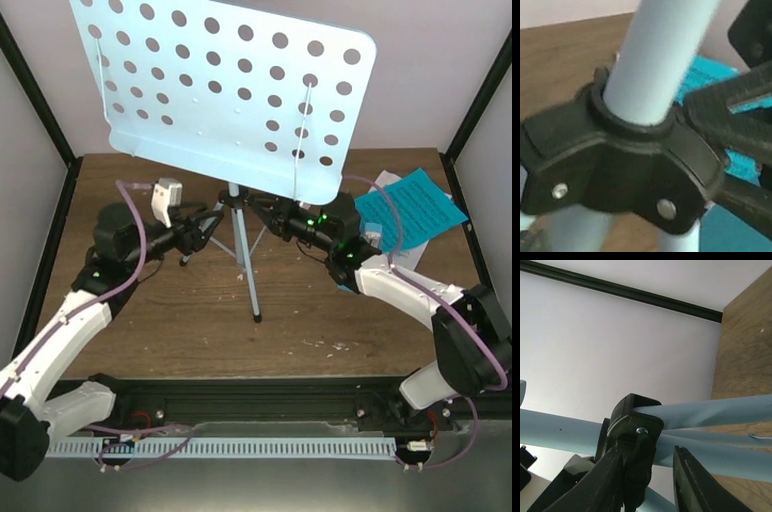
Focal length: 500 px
Q: Does the point at x=692, y=30 appear closer to the camera than the point at x=739, y=187 in this picture?
A: yes
Q: Checking: how far is the hub seen at x=614, y=168 from my camera right now?
A: 14.0 cm
Q: Depth reading at the point at x=658, y=144?
A: 14.1 cm
Q: Now find how far the hub seen at x=614, y=168 is from the point at x=731, y=3.
A: 79.0 cm
Q: Compute the norm of the vector from the point at x=542, y=247 to the point at x=658, y=144.
A: 5.4 cm
